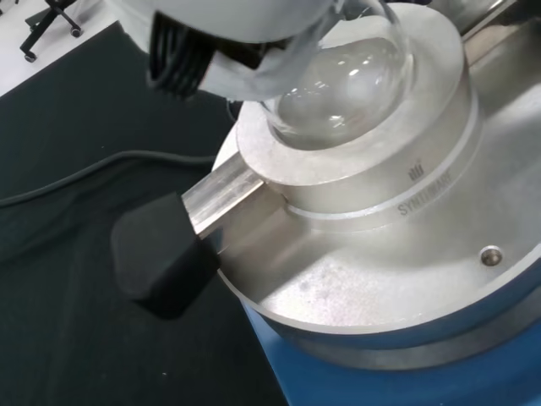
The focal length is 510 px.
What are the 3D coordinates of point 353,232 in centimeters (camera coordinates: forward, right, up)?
(16.3, 2.5, -0.9)

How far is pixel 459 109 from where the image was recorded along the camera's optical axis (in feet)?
0.483

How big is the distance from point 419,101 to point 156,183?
0.290m

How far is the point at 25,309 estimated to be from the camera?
0.389 metres

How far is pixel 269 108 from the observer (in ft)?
0.538

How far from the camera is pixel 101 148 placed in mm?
477

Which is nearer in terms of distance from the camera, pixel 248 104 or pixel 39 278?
pixel 248 104

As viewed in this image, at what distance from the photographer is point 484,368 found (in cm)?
15.4

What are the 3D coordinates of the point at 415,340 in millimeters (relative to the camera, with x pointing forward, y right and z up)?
(147, 40, -39)

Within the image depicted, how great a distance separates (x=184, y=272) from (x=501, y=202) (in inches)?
3.80

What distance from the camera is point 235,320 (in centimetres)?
29.1

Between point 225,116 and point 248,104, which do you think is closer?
point 248,104

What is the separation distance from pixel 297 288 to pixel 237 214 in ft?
0.102

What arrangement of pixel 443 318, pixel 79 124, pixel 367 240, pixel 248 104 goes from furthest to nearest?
pixel 79 124 > pixel 248 104 > pixel 367 240 > pixel 443 318

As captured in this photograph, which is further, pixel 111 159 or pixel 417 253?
pixel 111 159

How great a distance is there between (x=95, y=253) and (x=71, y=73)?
0.315m

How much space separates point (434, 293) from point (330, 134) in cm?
5.4

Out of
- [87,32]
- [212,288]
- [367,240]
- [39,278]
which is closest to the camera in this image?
[367,240]

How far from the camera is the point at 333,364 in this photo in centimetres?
17.5

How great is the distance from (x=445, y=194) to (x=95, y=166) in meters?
0.363

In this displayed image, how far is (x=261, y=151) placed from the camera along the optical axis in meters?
0.167

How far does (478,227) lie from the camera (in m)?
0.144

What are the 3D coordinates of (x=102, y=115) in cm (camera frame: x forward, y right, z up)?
(51.4, -16.8, 8.8)
